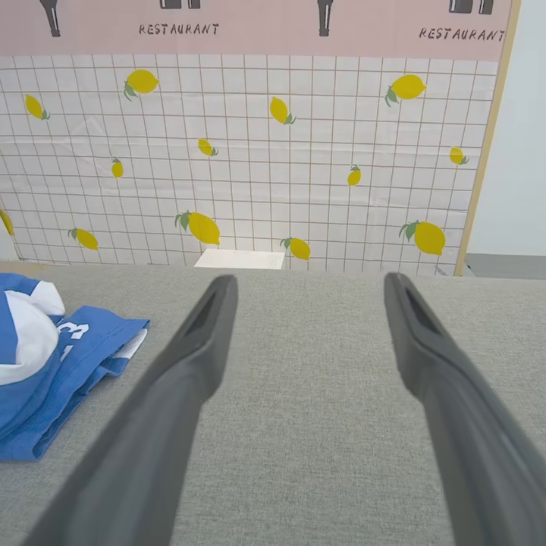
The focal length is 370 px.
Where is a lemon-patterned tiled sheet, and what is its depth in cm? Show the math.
Position in the image: (163, 156)
Edges: (220, 247), (225, 55)
Size in the image = √((225 − 220)² + (247 − 55)²) = 192 px
Real size ≈ 46.0 cm
Depth = focal length × real size ÷ size in the image = 370 × 46.0 ÷ 192 = 88.6 cm
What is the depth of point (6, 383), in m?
0.225
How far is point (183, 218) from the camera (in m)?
0.977
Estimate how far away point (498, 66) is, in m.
0.762
